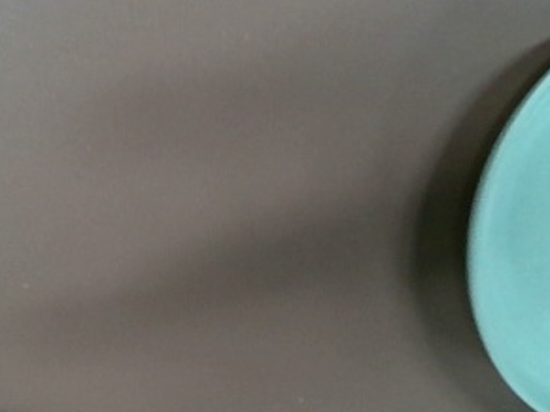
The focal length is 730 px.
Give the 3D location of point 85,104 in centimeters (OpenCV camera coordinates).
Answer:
(-7.4, -4.0, 28.2)

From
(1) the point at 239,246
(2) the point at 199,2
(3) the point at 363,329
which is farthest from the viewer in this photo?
(3) the point at 363,329

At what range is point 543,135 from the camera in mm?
321

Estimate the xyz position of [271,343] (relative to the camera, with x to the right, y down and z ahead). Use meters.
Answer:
(-0.002, 0.061, 0.323)

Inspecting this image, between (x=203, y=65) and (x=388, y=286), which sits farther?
(x=388, y=286)

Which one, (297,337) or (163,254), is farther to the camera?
(297,337)

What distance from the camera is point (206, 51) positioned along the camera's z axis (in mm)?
289

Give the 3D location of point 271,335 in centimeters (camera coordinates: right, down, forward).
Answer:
(-0.2, 5.7, 32.2)

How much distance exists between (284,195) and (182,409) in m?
0.106

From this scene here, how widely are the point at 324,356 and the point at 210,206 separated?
0.087 metres

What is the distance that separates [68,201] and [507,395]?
22.3 cm

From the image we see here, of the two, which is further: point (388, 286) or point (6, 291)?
point (388, 286)

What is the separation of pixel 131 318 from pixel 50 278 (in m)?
0.038

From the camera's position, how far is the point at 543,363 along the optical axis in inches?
13.65

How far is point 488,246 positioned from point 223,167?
11.9 cm

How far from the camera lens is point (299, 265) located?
31.7 centimetres

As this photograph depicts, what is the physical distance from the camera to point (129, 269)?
0.988 ft

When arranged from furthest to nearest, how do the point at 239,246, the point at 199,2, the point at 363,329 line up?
the point at 363,329
the point at 239,246
the point at 199,2

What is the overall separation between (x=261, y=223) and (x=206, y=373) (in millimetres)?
71

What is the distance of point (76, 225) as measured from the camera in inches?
11.50

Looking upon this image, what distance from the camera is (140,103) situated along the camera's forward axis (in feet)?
0.942

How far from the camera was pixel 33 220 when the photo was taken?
28.7 cm

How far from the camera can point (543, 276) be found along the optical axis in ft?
1.114
